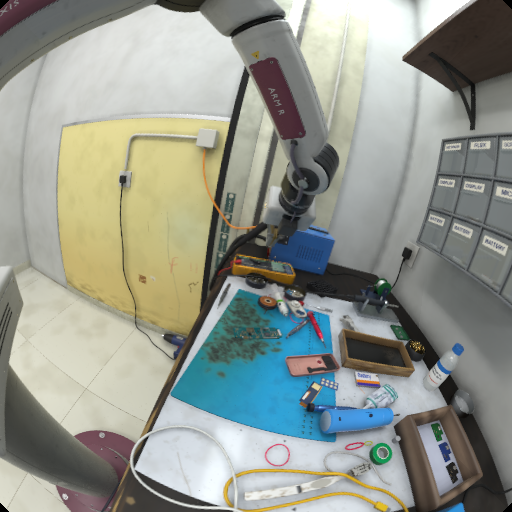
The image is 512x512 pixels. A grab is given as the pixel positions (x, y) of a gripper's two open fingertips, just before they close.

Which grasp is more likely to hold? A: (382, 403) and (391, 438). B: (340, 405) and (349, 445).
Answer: B

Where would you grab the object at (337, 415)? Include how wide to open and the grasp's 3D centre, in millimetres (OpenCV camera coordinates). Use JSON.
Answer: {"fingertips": [[343, 403], [358, 446]], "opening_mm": 78, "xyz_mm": [138, 244, 221]}

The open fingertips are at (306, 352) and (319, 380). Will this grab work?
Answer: Yes

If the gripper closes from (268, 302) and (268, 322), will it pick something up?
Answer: No

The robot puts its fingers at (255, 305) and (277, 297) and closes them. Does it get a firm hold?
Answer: No

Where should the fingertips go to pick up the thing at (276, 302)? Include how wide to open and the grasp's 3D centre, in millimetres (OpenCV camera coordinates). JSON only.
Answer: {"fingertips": [[253, 299], [285, 302]], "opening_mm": 80, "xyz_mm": [33, 108, 503]}

